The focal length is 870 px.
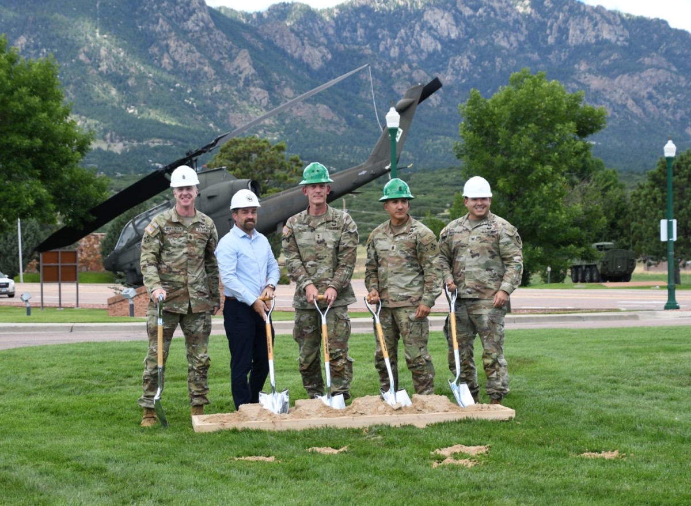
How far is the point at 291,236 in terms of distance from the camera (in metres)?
8.47

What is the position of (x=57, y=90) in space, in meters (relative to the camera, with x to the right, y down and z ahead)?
(-9.74, -5.51, 29.59)

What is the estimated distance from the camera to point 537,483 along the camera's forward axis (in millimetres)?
5723

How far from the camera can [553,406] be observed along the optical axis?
8555mm

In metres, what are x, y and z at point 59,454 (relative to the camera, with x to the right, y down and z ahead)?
(-2.19, 1.54, 6.67)

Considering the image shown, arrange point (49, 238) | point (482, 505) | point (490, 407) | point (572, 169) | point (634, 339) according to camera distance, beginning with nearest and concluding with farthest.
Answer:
point (482, 505) < point (490, 407) < point (634, 339) < point (49, 238) < point (572, 169)

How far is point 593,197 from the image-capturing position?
167 ft

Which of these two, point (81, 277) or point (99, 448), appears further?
point (81, 277)

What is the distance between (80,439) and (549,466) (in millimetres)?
3842

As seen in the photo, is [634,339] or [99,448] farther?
[634,339]

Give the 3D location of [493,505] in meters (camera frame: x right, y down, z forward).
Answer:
(0.90, 1.52, 5.28)

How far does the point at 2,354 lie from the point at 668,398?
30.6 feet

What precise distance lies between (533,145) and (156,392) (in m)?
29.5

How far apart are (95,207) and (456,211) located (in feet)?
56.1

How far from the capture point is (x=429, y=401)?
8047 mm

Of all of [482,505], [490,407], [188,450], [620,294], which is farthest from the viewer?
[620,294]

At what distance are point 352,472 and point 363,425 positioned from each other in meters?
1.54

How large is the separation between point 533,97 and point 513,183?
14.0ft

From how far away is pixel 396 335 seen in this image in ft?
28.3

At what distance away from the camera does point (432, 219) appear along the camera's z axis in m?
41.9

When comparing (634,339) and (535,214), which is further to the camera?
(535,214)

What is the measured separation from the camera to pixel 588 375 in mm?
10703

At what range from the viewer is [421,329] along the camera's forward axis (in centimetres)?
840
